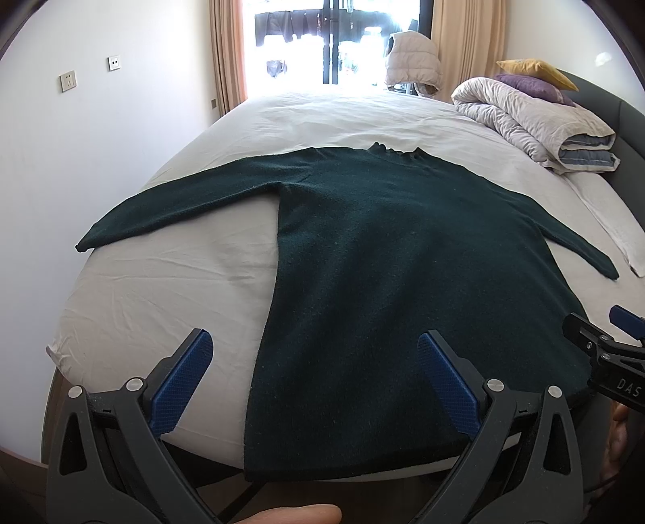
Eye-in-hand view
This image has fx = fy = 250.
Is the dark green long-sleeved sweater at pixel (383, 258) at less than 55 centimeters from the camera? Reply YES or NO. YES
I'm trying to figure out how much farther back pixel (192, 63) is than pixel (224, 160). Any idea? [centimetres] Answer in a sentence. Relative to the camera, pixel (192, 63) is deeper than pixel (224, 160) by 88.0 centimeters.
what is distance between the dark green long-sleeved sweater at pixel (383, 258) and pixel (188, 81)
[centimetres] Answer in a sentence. Taking depth into account, the dark green long-sleeved sweater at pixel (383, 258) and pixel (188, 81) are 201.9 centimeters apart.
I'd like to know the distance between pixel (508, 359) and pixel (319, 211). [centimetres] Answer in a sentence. A string stretched from pixel (508, 359) to pixel (319, 211) would measure 27.5 centimeters.
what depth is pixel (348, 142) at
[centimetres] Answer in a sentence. From the lens, pixel (348, 142) is about 51.4 centimeters away.
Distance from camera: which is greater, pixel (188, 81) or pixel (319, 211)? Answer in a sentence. Between pixel (188, 81) and pixel (319, 211), the more distant from the lens is pixel (188, 81).
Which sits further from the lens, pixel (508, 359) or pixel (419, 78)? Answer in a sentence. Of the pair pixel (419, 78) and pixel (508, 359), the one farther out is pixel (419, 78).
